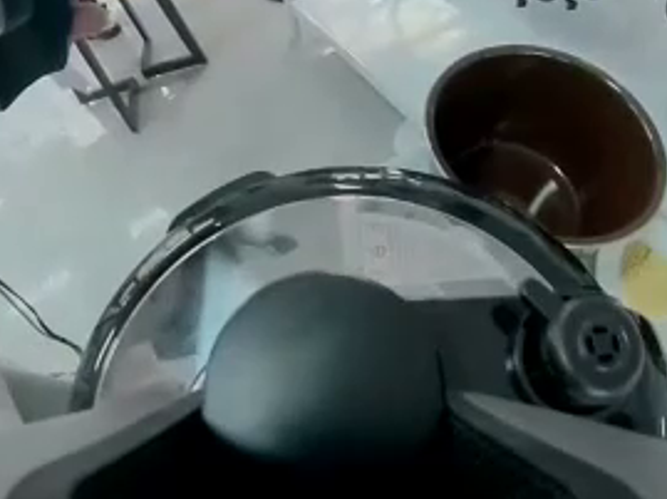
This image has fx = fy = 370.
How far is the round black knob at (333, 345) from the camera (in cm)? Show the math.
Actual size: about 5.2 cm
Edges: (307, 467), (348, 277)
Size in pixels = sqrt((348 - 307)^2 + (467 - 277)^2) = 194 px
Distance from the camera = focal length * actual size / size in pixels = 370 * 5.2 / 194 = 9.9 cm
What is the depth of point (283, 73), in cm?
151.9
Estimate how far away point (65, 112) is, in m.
1.620
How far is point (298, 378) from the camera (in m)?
0.094
